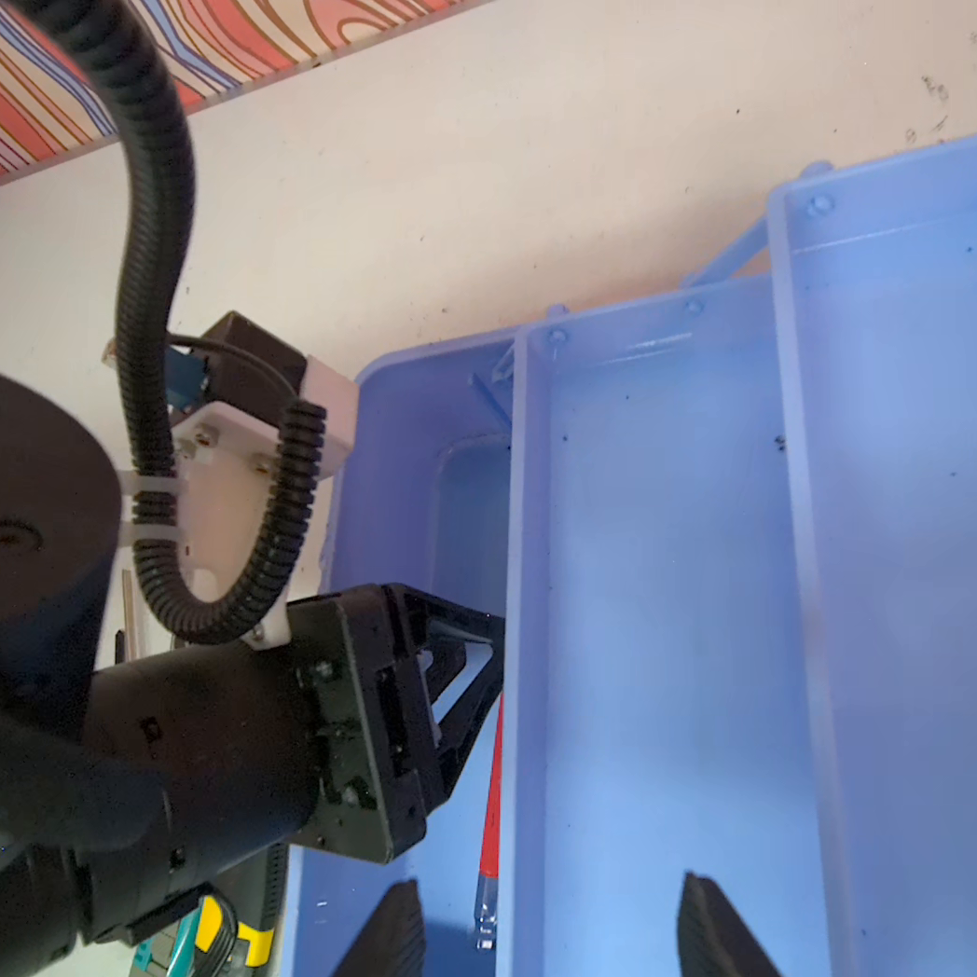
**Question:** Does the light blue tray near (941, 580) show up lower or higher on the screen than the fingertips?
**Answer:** The light blue tray near (941, 580) is higher in the photo.

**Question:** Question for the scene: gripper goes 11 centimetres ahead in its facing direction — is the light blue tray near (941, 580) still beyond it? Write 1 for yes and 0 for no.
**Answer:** 0

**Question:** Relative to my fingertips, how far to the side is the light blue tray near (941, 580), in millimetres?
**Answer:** Maybe 96 millimetres to the right.

